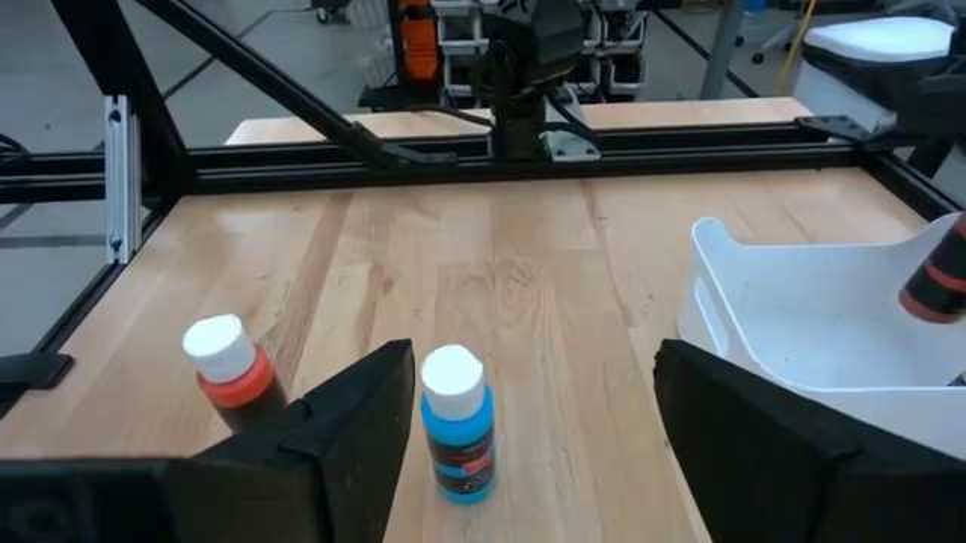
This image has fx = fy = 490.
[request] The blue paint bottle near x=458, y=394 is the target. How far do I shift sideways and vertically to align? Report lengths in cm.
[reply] left 2.3 / down 6.3
